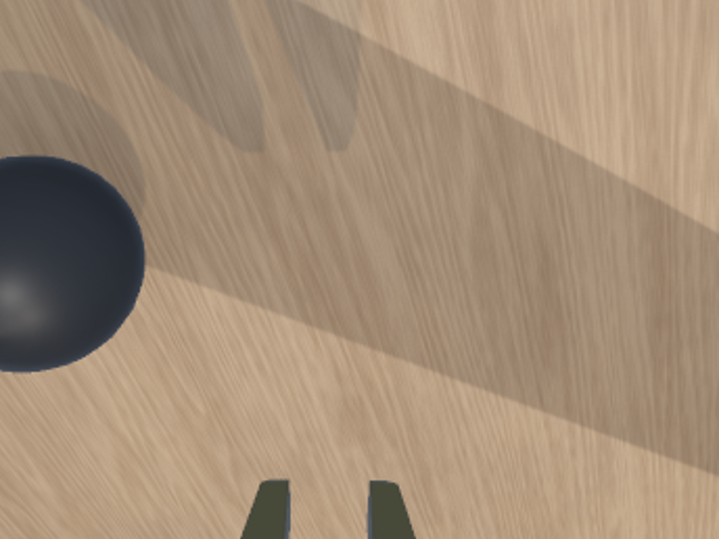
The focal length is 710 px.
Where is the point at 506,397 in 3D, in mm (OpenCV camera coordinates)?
(54, 47, 269)

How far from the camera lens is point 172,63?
0.601 feet

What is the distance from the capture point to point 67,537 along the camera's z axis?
0.30m

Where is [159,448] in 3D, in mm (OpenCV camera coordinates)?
(-76, 67, 274)

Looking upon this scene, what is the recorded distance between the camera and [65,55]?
0.18m

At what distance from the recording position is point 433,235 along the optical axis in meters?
0.22

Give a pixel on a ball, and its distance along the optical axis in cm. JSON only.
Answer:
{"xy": [28, 264], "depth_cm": 15.9}

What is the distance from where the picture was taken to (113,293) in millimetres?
175

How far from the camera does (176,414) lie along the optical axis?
0.865 feet

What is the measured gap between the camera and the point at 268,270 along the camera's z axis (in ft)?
0.74

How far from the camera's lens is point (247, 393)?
0.26m
